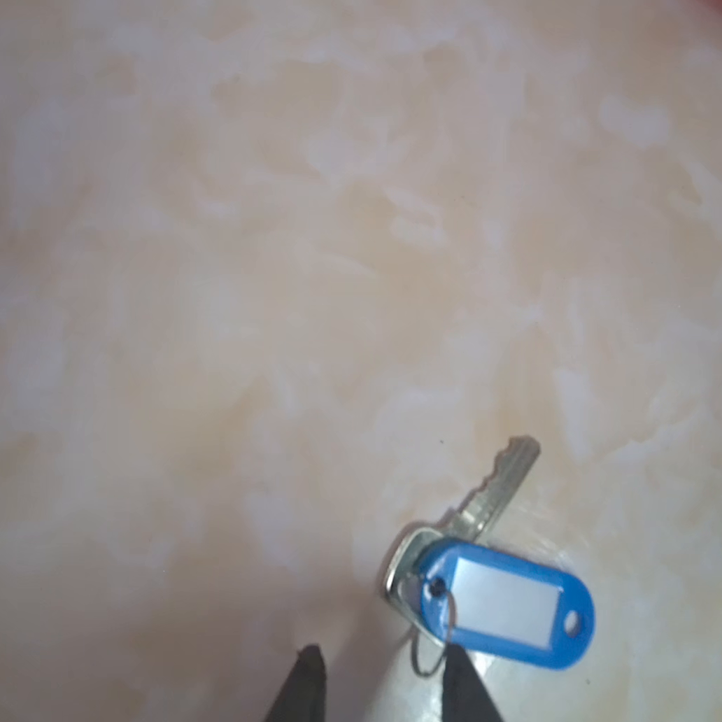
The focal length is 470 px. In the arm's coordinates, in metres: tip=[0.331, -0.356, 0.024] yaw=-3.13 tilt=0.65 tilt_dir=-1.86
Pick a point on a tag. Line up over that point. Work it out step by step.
Tag: at (503, 605)
Where the gripper would land: (361, 649)
Error right in the picture ≈ 0.034 m
Error up in the picture ≈ 0.009 m
Picture right, in the arm's axes = (cos(yaw), sin(yaw)) = (cos(-3.13), sin(-3.13)) = (-1.000, -0.012)
Picture up, in the arm's axes = (-sin(yaw), cos(yaw)) = (0.012, -1.000)
Move = error right × picture right + error up × picture up = 0.034 × (-1.000, -0.012) + 0.009 × (0.012, -1.000) = (-0.034, -0.009) m
New position = tip + move = (0.331, -0.356) + (-0.034, -0.009) = (0.297, -0.365) m
Distance to move = √((-0.034)² + (-0.009)²) = 0.035 m
Already lined up (within 0.02 m)? 0.035 ≥ 0.02, so no
